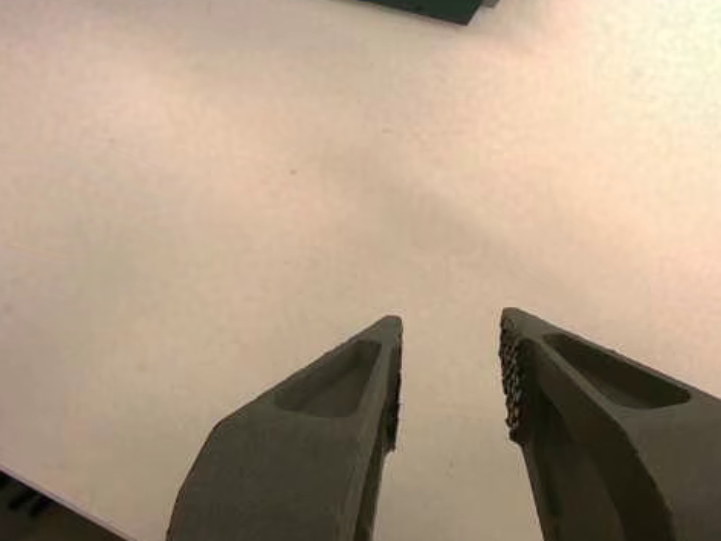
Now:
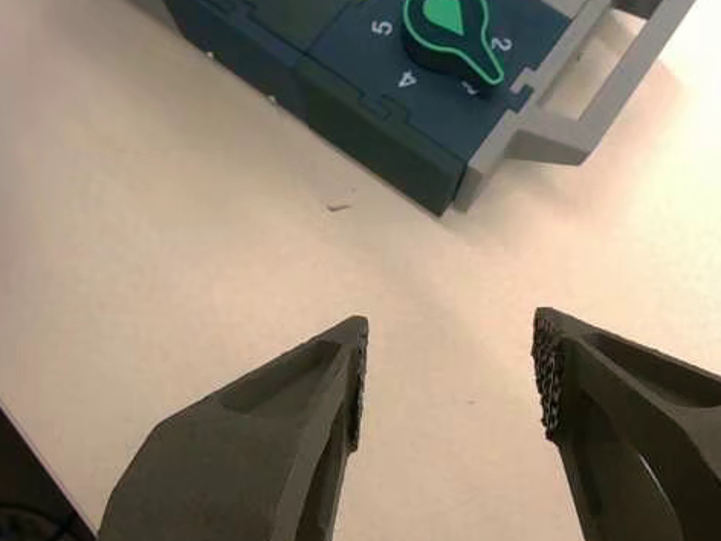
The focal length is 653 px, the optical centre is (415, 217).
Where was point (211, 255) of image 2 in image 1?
out of view
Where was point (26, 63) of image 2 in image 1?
out of view
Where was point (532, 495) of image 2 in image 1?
[387, 245]
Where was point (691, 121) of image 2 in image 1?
out of view
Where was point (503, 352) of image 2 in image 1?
[315, 98]
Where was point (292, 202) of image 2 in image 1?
out of view
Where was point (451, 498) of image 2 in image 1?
[298, 273]
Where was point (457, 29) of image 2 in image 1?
out of view
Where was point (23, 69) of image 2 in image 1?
out of view
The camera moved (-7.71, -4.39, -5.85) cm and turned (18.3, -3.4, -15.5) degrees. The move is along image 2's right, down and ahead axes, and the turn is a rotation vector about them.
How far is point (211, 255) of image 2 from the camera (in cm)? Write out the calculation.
In image 1: out of view, so can't triangulate
Depth by eye: about 38.3 cm
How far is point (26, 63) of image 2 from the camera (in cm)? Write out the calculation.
In image 1: out of view, so can't triangulate
Depth by eye: about 40.7 cm
